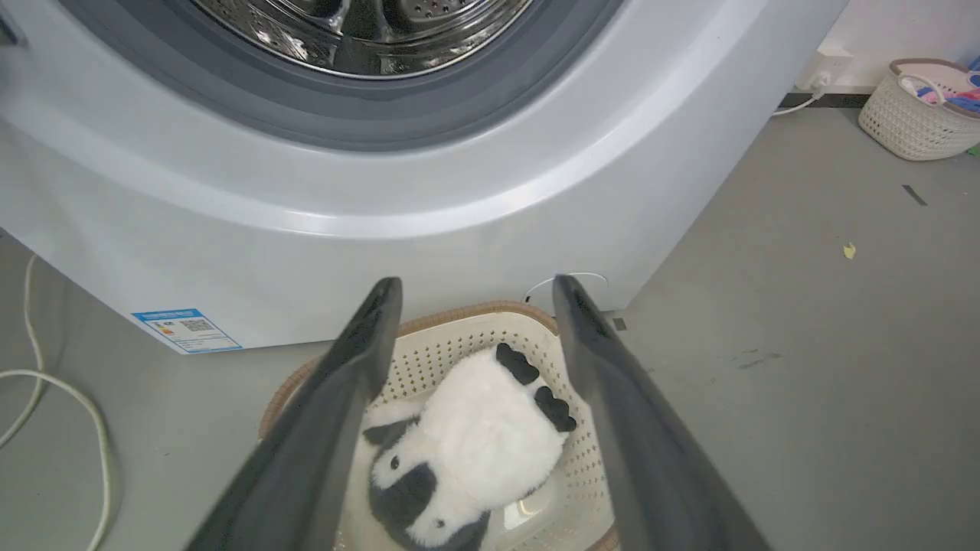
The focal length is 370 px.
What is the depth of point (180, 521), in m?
0.398
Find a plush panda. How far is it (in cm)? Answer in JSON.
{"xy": [471, 445], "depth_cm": 34.5}
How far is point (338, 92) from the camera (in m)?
0.303
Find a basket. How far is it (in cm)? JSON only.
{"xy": [573, 525], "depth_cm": 34.2}
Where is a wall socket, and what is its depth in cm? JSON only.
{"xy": [831, 60], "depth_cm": 82.1}
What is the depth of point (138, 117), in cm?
23.9
